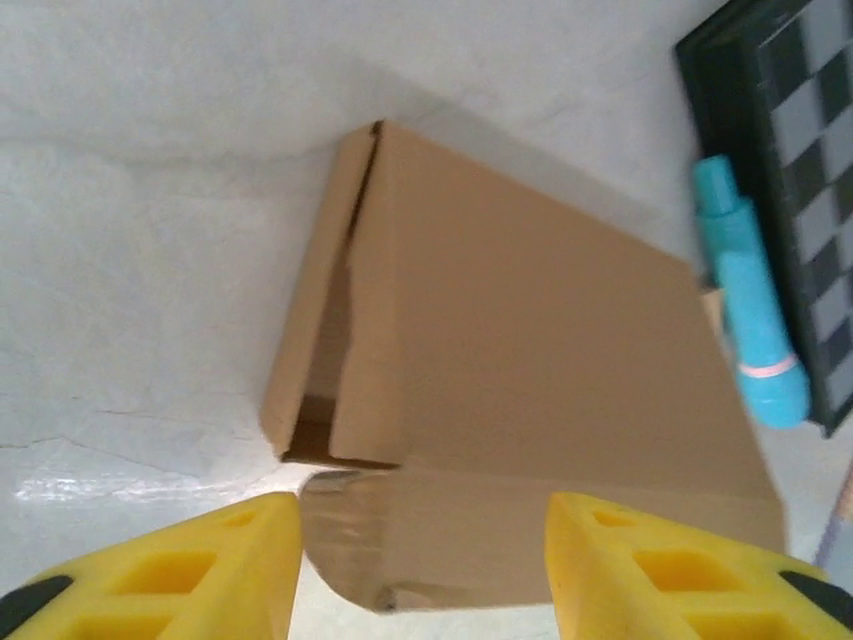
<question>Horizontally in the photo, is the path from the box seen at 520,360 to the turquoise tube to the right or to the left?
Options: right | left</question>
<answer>right</answer>
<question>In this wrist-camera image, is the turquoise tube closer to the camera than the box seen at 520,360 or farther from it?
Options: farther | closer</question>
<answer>farther</answer>
